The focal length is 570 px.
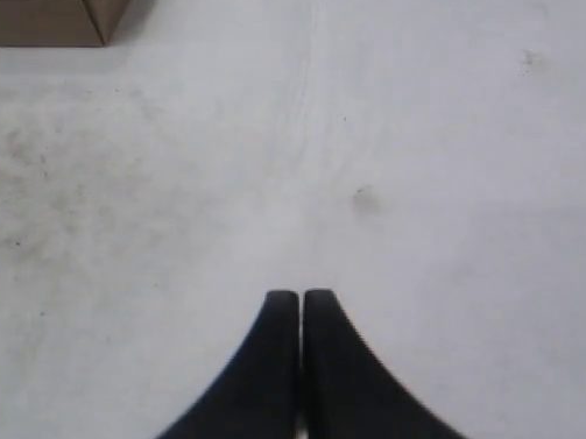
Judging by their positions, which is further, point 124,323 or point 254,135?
point 254,135

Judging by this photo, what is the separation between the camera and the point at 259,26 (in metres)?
0.40

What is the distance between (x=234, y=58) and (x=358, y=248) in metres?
0.17

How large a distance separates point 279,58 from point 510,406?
246 mm

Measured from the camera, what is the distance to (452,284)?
265 millimetres

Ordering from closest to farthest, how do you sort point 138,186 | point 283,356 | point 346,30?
1. point 283,356
2. point 138,186
3. point 346,30

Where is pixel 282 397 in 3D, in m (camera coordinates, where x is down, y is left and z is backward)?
(0.024, 0.001, -0.080)

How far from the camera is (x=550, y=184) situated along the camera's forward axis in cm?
29.4

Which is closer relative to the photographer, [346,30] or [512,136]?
[512,136]

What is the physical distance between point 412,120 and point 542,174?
0.08 metres

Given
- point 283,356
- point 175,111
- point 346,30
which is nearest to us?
point 283,356

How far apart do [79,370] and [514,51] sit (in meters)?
0.31

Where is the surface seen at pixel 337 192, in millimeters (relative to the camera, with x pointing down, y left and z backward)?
(-14, -23, -302)

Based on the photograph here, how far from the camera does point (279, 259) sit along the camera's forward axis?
0.921 feet

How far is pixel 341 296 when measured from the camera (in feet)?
0.87

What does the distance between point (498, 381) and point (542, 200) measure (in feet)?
0.33

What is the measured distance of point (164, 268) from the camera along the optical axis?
282 mm

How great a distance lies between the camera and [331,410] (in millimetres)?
77

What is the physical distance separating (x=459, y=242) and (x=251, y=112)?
146 mm

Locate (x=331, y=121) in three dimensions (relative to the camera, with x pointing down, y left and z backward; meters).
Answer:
(-0.058, -0.023, -0.334)

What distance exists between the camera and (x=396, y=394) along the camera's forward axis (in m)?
0.08

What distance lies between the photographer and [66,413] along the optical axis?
0.801 feet

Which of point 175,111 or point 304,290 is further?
point 175,111
